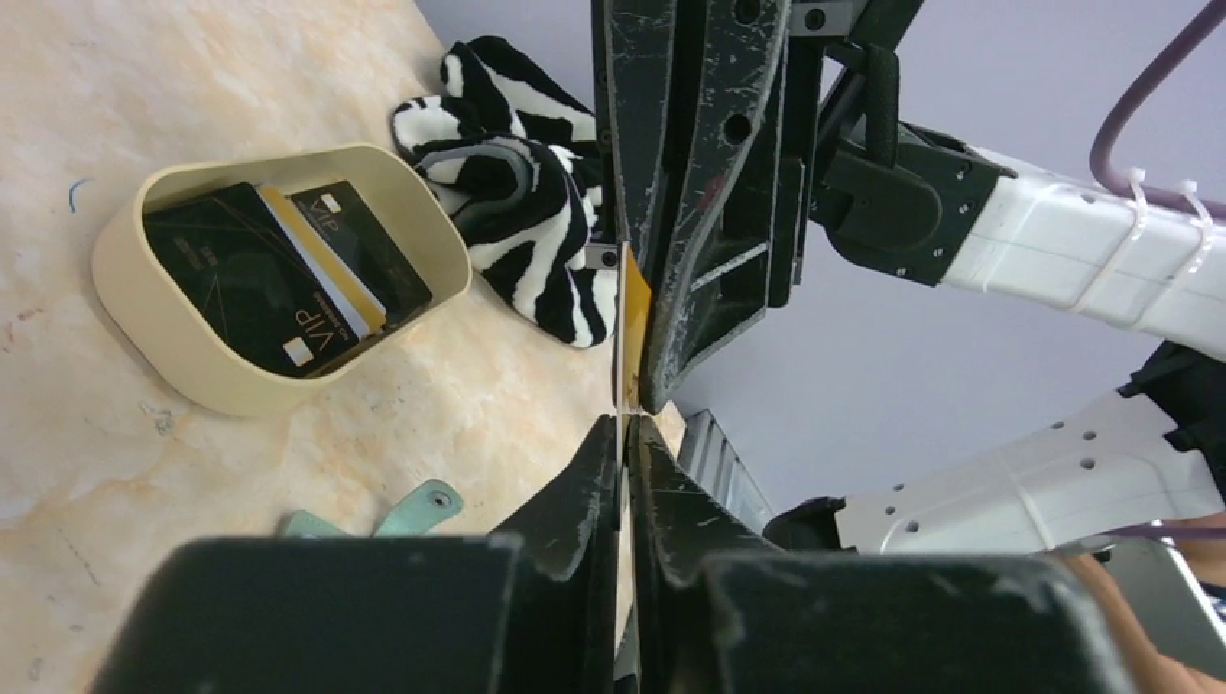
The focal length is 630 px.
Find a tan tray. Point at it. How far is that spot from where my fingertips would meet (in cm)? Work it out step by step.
Where the fingertips would meet: at (623, 428), depth: about 14.9 cm
Tan tray: at (146, 310), depth: about 22.5 cm
Forward = object depth - fingertip depth = 22.5 - 14.9 = 7.6 cm
Right of the fingertips: about -17.4 cm
Down from the fingertips: about -3.3 cm
Total distance = sqrt(forward^2 + right^2 + down^2) = sqrt(7.6^2 + (-17.4)^2 + (-3.3)^2) = 19.3 cm
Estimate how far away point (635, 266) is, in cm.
16.2
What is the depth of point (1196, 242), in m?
0.273
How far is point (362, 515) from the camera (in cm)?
29.3
